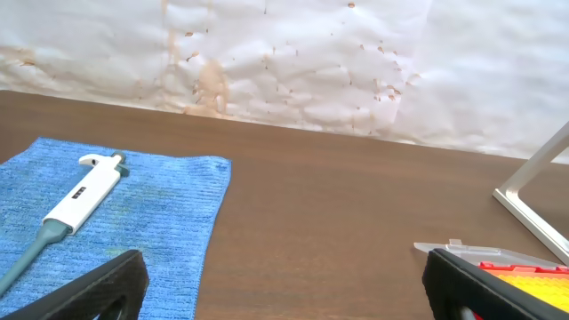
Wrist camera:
How much distance separates the camera from the point at column 205, row 129?
=> 559 millimeters
Is the point at column 125, row 215 farther from the camera than the point at column 181, row 80, or is it the other way around?
=> The point at column 181, row 80
Which one is more distant from the lens: the point at column 330, row 211 or the point at column 354, row 138?
=> The point at column 354, row 138
